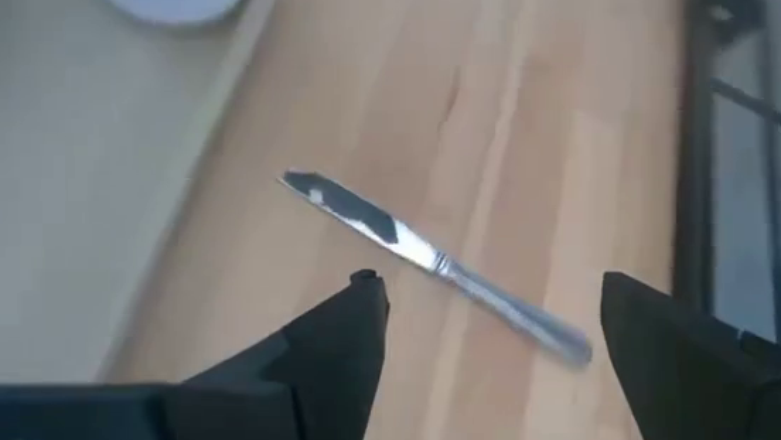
I need the approach-axis distance from the fingertips to the knife. Report lengths in metres.
0.152m
How far should the hand move laterally to line up with the knife? Report lengths in metres.
Left 0.016m
